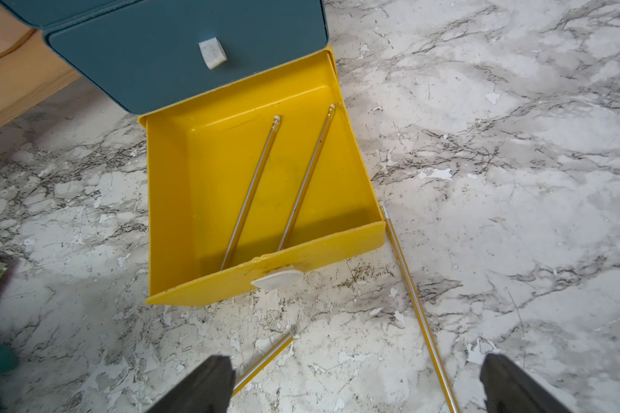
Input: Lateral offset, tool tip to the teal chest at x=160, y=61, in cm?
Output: Left by 15 cm
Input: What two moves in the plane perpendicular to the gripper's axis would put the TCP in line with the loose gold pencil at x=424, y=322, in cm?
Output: Right by 6 cm, down by 8 cm
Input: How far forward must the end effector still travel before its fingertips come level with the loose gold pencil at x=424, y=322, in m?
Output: 0.10 m
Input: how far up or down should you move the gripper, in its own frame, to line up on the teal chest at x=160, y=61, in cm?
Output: Up by 10 cm
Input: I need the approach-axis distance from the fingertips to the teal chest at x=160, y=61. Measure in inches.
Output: 7 in
